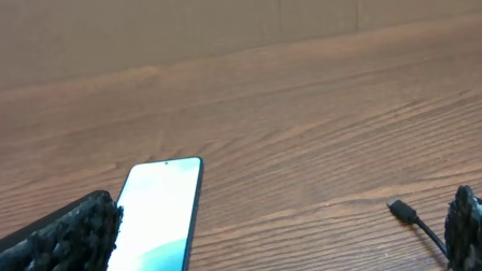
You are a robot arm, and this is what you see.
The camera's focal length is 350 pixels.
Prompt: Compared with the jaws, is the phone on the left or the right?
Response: Left.

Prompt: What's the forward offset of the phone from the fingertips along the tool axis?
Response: 180 mm.

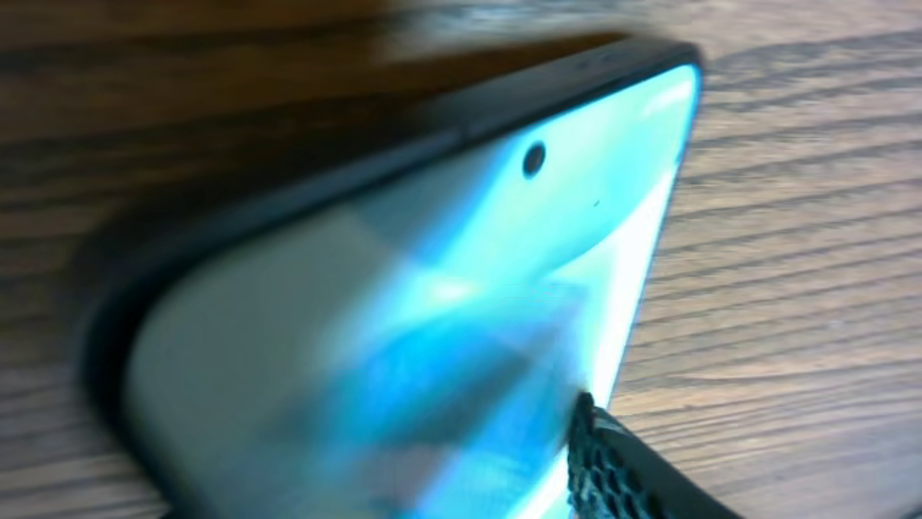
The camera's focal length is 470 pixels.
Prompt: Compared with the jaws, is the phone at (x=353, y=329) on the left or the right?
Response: Left.

